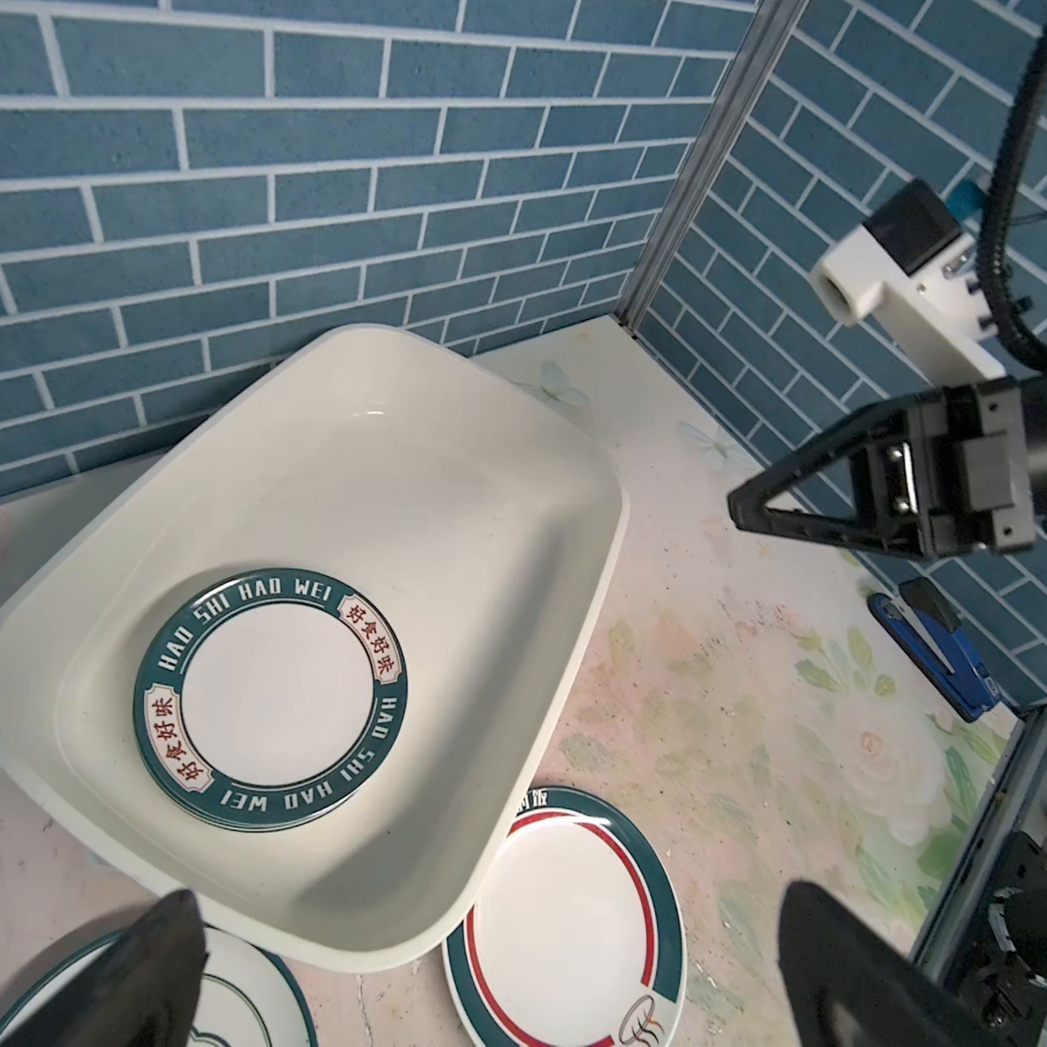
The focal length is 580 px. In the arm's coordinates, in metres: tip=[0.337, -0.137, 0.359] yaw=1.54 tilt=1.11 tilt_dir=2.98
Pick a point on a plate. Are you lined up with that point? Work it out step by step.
Plate: pixel (565, 950)
Going straight down, the gripper lands at: (332, 1000)
Error right in the image ≈ 0.157 m
Error up in the image ≈ 0.028 m
Image right, in the arm's axes = (cos(yaw), sin(yaw)) = (cos(1.54), sin(1.54)) = (0.031, 1.000)
Image up, in the arm's axes = (-sin(yaw), cos(yaw)) = (-1.000, 0.031)
Move = error right · image right + error up · image up = 0.157 · (0.031, 1.000) + 0.028 · (-1.000, 0.031) = (-0.023, 0.158) m
Target = tip + move = (0.337, -0.137) + (-0.023, 0.158) = (0.314, 0.021) m
Distance to move = √((-0.023)² + 0.158²) = 0.160 m
Lined up (within 0.02 m)? 0.160 ≥ 0.02, so no
